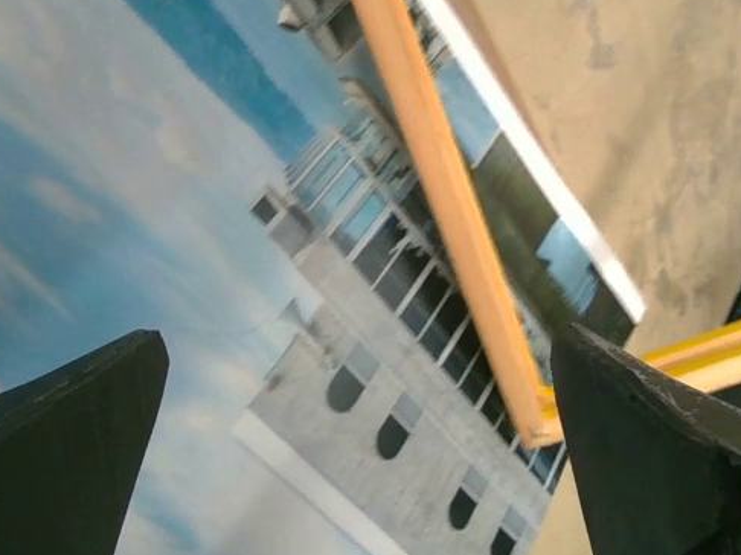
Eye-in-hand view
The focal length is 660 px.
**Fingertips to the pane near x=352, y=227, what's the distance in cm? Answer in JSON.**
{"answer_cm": 14.2}

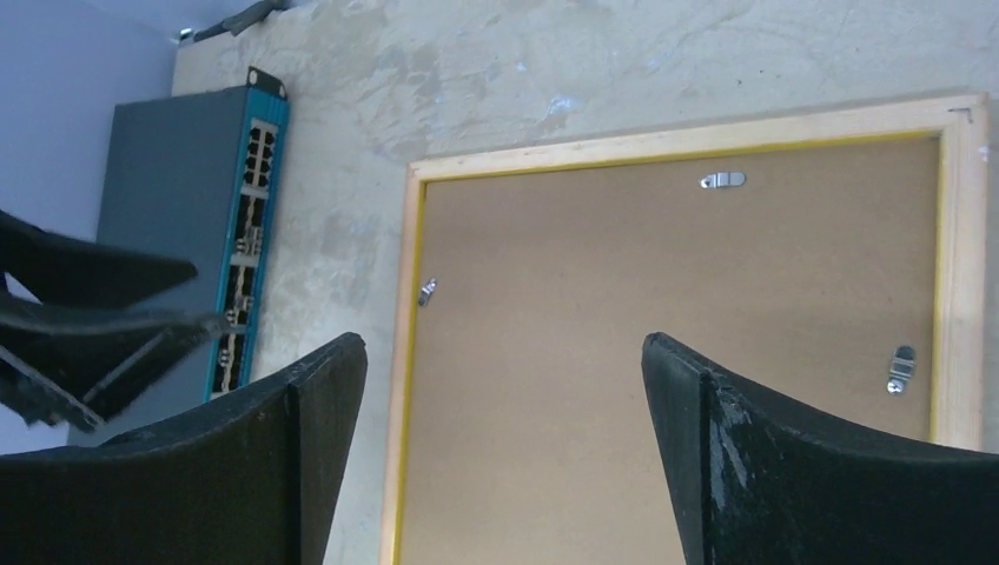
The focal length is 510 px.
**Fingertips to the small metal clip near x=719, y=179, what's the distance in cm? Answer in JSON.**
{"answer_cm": 20.2}

